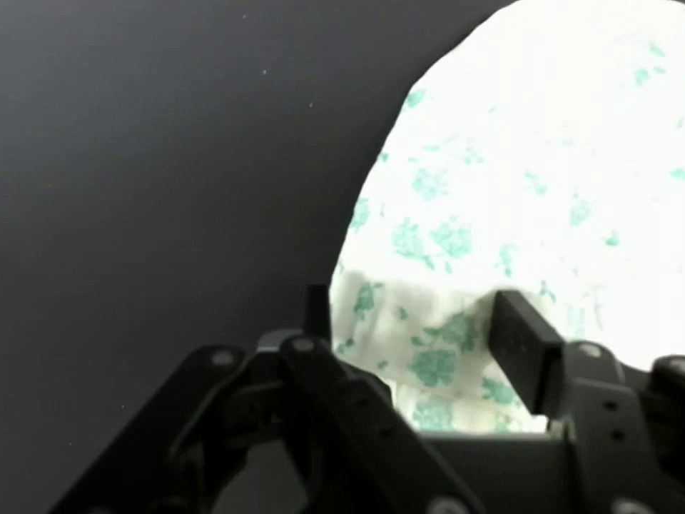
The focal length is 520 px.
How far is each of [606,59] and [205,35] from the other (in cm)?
13.3

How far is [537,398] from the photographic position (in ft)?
0.45

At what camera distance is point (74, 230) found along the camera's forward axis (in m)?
0.20

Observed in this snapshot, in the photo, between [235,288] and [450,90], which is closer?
[450,90]

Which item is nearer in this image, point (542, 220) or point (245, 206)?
point (542, 220)

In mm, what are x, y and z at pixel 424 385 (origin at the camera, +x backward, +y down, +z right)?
(-176, 43, 27)

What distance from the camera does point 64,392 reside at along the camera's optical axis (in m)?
0.24

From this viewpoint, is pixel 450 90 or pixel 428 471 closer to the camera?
pixel 428 471

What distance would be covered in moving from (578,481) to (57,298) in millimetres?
210

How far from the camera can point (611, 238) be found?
0.626 feet

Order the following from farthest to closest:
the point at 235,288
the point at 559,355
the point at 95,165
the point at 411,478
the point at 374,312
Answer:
the point at 235,288, the point at 95,165, the point at 374,312, the point at 559,355, the point at 411,478

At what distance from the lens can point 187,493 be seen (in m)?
0.08

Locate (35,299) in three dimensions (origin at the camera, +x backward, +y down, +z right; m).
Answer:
(-0.219, 0.018, -0.132)

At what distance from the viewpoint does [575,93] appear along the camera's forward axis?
0.18 m

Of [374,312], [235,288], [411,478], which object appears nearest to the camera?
[411,478]

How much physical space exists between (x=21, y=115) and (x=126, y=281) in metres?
0.07

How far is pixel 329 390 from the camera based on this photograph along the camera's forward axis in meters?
0.10

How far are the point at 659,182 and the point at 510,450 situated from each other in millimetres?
140

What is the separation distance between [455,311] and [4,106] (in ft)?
0.57

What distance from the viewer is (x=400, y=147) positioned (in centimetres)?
17.6

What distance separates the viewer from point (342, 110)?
0.19 meters

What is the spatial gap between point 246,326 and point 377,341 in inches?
3.07

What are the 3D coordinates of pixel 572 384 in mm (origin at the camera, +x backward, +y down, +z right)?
(-105, 25, 45)
